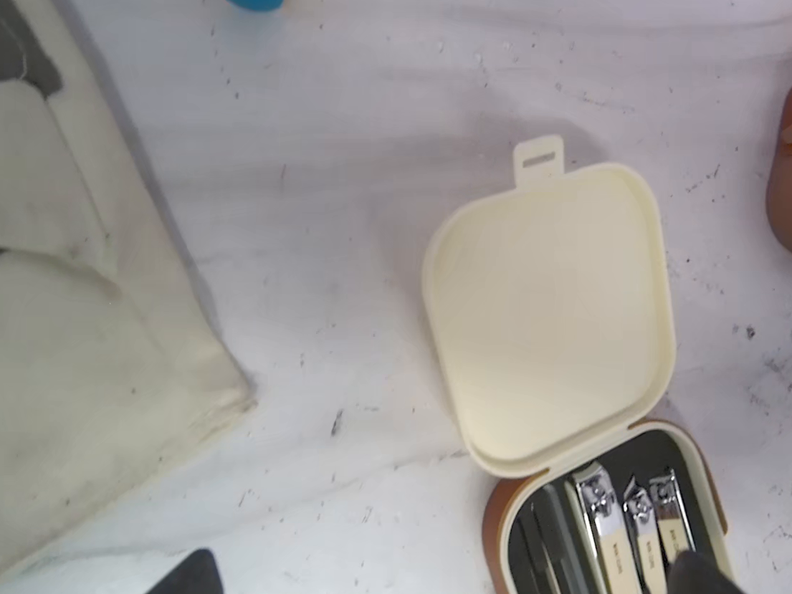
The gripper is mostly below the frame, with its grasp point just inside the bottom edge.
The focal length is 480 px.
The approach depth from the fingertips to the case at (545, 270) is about 12.1 cm.
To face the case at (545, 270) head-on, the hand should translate 3.8 cm to the right and 1.0 cm up.
